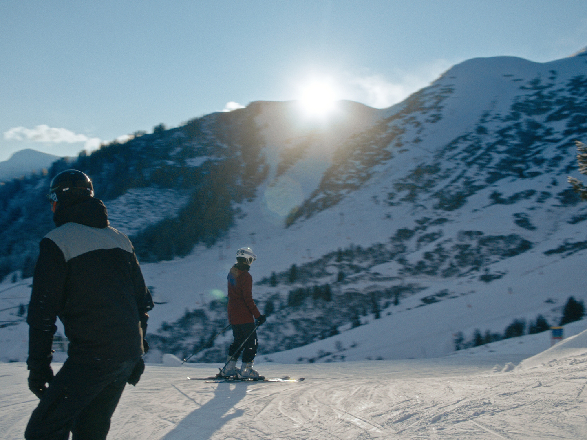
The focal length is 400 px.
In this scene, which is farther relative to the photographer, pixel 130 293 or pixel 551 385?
pixel 551 385

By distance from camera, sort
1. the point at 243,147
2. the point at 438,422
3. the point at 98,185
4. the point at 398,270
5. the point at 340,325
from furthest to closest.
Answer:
the point at 243,147
the point at 98,185
the point at 398,270
the point at 340,325
the point at 438,422

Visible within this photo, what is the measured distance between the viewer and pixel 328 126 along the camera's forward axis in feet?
195

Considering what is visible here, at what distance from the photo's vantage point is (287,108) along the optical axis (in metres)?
66.5

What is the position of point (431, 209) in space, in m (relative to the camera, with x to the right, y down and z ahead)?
(11.67, -0.93, 34.85)

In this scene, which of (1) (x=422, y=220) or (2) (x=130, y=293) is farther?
(1) (x=422, y=220)

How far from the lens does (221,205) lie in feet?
141

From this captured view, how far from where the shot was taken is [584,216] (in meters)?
28.8

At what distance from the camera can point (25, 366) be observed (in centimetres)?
720

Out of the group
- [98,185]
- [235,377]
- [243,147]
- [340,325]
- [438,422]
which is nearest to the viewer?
[438,422]

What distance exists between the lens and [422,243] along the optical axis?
30051 mm

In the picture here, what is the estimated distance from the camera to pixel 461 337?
15912mm

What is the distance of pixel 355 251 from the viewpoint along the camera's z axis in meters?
29.6

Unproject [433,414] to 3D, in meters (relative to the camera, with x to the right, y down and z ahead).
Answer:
(1.21, 1.70, 3.57)

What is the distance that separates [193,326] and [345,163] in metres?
32.5

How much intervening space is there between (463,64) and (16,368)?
6931cm

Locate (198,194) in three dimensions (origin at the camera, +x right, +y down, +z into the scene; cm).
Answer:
(-1110, -293, 4519)

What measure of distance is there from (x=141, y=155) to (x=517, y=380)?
53.7 metres

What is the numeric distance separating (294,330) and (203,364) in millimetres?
11794

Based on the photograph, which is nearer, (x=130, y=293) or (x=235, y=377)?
(x=130, y=293)

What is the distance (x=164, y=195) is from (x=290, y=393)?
141 ft

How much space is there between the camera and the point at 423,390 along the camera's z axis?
16.0 ft

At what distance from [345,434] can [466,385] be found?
2.21 m
